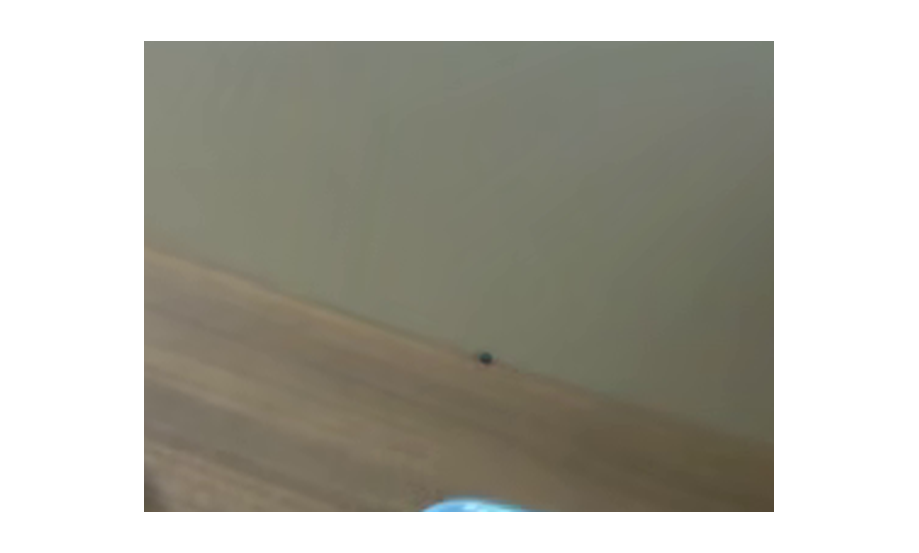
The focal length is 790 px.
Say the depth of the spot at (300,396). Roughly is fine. 20 inches
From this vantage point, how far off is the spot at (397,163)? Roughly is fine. 24 inches
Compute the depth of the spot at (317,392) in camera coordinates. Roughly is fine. 21 inches
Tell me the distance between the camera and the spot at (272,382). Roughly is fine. 21 inches
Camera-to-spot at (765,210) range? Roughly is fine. 23 inches
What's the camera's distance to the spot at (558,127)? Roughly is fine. 23 inches
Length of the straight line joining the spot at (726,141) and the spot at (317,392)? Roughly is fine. 14 inches
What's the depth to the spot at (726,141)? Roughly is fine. 23 inches
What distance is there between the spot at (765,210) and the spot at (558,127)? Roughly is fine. 7 inches
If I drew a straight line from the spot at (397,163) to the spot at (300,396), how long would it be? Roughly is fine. 8 inches
